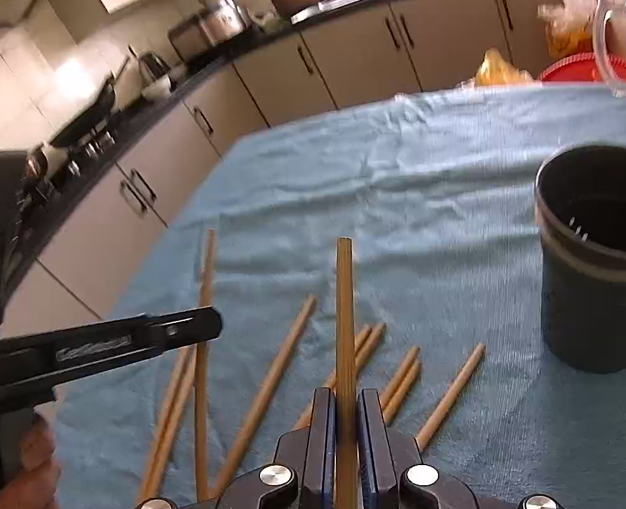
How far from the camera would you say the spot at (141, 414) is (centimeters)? It's about 29.0 cm away.
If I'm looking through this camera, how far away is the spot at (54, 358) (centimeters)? 10.4 cm from the camera.
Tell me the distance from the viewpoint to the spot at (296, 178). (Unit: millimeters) The camera is 450 mm from the spot at (296, 178).
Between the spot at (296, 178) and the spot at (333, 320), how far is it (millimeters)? That's roughly 225 mm.
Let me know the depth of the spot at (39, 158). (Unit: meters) The depth is 0.991 m.
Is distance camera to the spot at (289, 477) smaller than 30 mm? Nope.
